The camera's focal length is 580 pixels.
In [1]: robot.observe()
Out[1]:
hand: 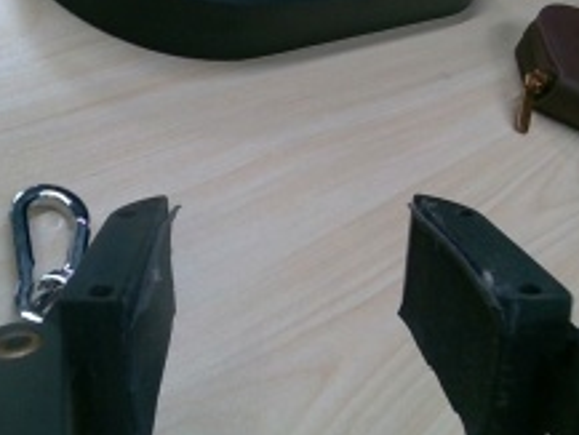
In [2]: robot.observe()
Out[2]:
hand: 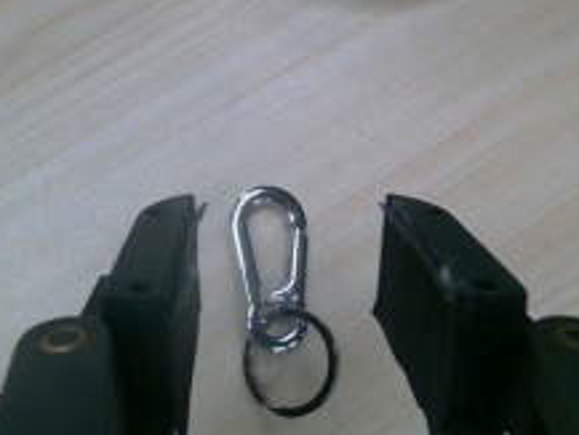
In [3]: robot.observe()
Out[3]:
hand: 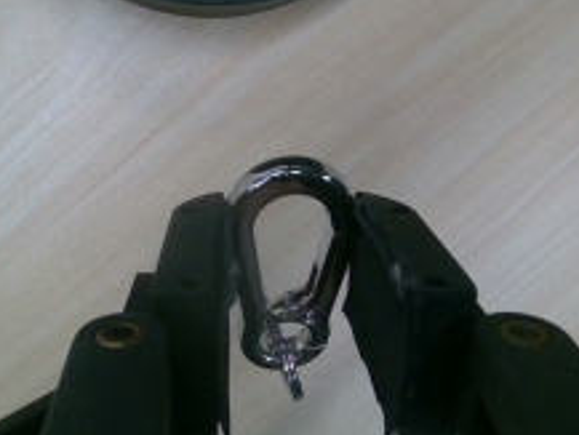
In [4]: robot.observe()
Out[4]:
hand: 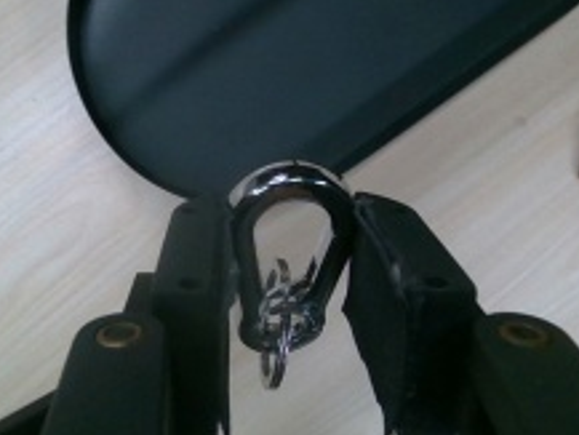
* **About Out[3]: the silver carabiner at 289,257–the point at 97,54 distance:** 99 millimeters
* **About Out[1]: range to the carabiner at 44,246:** 164 millimeters
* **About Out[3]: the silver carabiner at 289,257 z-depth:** 215 millimeters
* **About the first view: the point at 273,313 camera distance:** 183 millimeters
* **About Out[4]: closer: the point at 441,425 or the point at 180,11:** the point at 441,425
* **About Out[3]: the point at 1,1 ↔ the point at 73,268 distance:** 94 millimeters
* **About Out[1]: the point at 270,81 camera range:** 245 millimeters
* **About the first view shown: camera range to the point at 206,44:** 230 millimeters
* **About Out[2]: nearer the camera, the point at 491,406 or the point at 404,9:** the point at 491,406
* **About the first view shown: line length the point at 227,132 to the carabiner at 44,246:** 84 millimeters
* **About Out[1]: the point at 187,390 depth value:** 158 millimeters
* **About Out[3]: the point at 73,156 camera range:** 193 millimeters
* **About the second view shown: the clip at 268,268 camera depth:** 175 millimeters
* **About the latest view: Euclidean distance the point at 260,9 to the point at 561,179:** 178 millimeters
